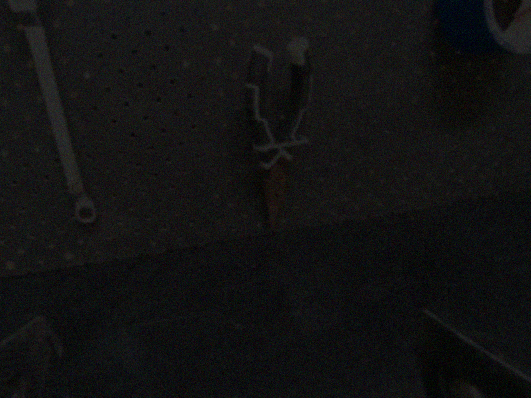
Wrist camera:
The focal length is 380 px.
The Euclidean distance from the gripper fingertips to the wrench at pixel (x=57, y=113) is 25.4 centimetres.
